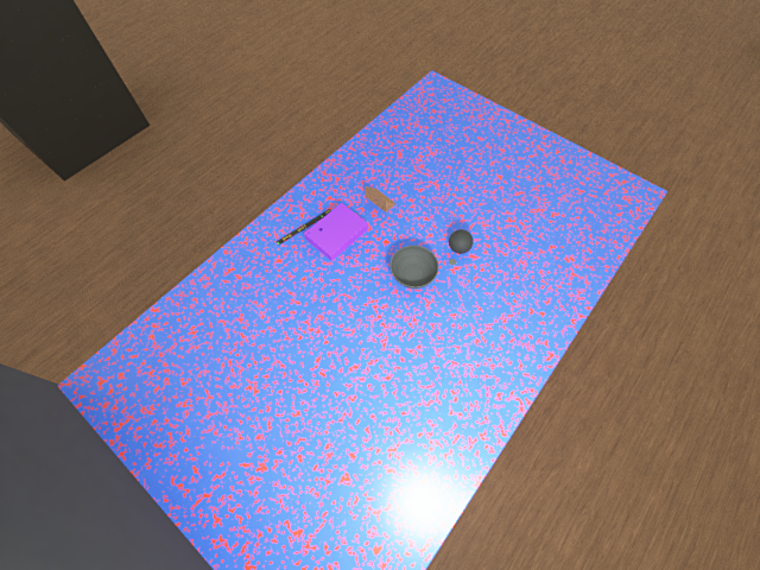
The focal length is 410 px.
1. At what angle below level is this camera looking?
63°
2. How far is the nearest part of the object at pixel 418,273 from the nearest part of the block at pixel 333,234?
0.128 meters
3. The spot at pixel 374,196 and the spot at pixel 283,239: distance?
0.290 meters
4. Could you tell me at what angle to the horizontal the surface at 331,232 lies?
0°
